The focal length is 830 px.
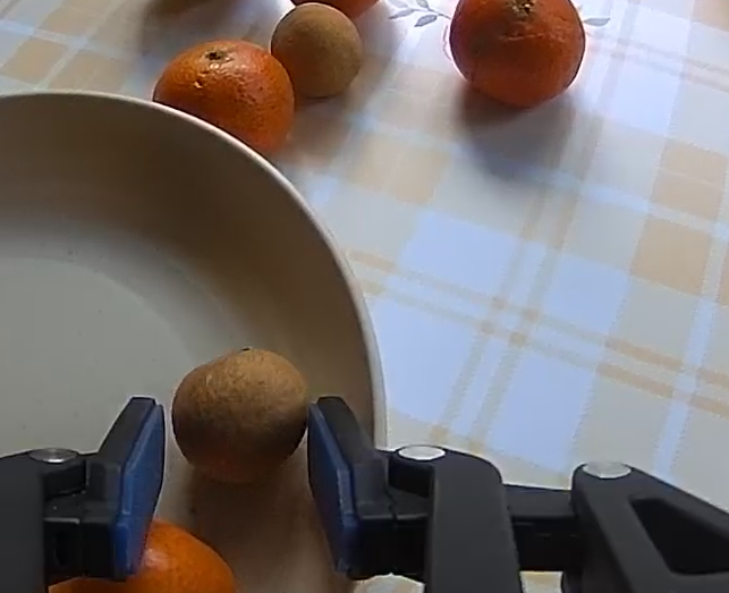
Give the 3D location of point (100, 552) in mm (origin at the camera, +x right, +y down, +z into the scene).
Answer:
(-29, 30, 90)

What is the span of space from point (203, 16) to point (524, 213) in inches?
5.10

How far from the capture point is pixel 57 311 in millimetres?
207

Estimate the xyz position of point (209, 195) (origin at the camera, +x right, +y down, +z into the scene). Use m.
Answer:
(-0.038, -0.025, 0.205)

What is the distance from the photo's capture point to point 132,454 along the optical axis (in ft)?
0.350

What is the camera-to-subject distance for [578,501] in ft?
0.297

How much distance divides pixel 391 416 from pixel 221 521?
0.149 feet

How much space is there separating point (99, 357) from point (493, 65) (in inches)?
5.06

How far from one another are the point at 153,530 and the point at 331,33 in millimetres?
146

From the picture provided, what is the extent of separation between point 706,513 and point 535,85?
0.524ft

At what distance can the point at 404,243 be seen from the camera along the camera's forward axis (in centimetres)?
21.6

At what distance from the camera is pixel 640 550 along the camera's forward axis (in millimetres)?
76

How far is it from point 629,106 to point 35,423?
18.4 cm

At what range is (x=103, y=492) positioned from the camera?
9.6 cm

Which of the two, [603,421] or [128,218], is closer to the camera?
[603,421]

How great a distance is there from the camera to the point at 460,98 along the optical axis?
0.241m

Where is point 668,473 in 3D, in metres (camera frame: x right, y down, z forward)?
(0.069, 0.040, 0.180)

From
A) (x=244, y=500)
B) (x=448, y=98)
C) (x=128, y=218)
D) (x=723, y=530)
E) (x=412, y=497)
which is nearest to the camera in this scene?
(x=723, y=530)

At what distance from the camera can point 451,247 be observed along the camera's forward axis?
21.4 cm

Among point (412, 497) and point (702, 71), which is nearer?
point (412, 497)

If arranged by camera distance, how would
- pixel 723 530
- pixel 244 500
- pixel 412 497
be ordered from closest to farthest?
pixel 723 530 → pixel 412 497 → pixel 244 500

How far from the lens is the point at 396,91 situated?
0.245 m

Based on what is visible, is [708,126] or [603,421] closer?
[603,421]
